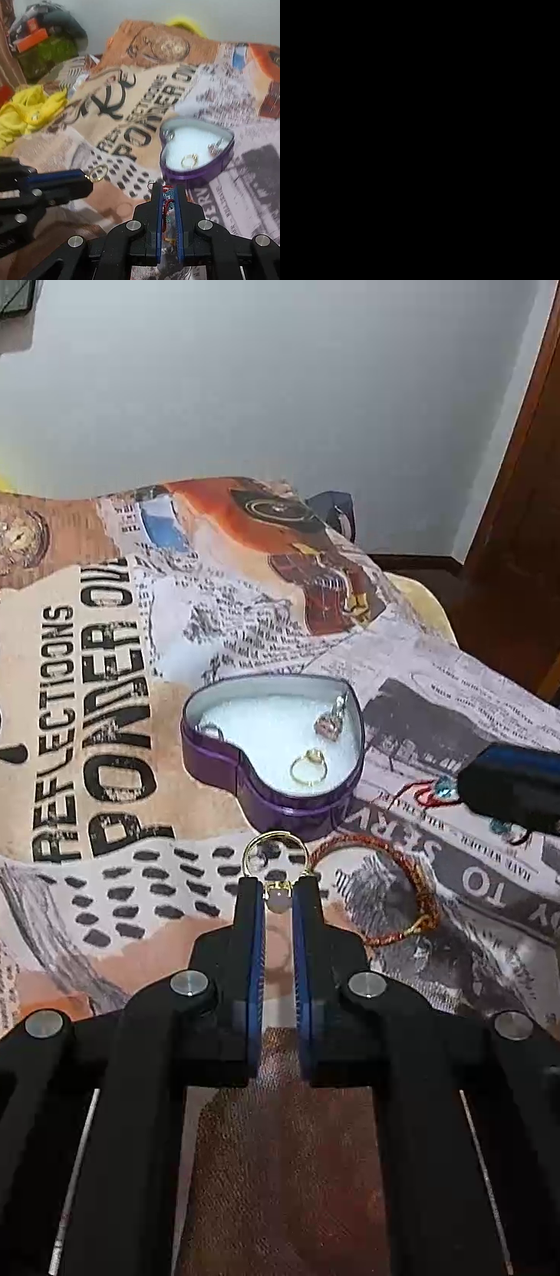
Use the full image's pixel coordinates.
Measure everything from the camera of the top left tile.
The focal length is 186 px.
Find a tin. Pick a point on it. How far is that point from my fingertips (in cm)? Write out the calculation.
Where the fingertips would meet: pixel (166, 194), depth ≈ 12.9 cm
Tin: pixel (215, 168), depth ≈ 21.0 cm
Ahead = object depth − fingertip depth = 21.0 − 12.9 = 8.1 cm
Right of the fingertips ≈ 5.8 cm
Down from the fingertips ≈ -0.7 cm
Straight-line distance = √(ahead² + right² + down²) = √(8.1² + 5.8² + (-0.7)²) = 10.0 cm
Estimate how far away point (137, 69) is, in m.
0.50
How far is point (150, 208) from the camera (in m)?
0.09
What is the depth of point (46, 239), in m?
0.14
